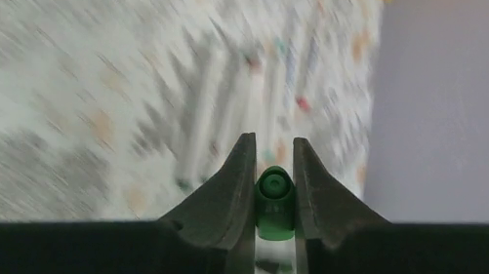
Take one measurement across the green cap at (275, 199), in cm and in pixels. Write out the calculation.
Actual span: about 2.2 cm
Edges: (275, 166), (275, 240)
Apparent span = 240 - 166 = 74 px
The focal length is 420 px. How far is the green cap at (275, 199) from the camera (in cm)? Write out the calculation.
Depth = focal length * actual span / apparent span = 420 * 2.2 / 74 = 12.5 cm
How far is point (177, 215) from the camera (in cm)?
7.9
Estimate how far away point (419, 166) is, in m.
0.749
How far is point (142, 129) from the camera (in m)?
0.260
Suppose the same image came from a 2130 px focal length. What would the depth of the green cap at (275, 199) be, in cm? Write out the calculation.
Depth = focal length * actual span / apparent span = 2130 * 2.2 / 74 = 63.3 cm
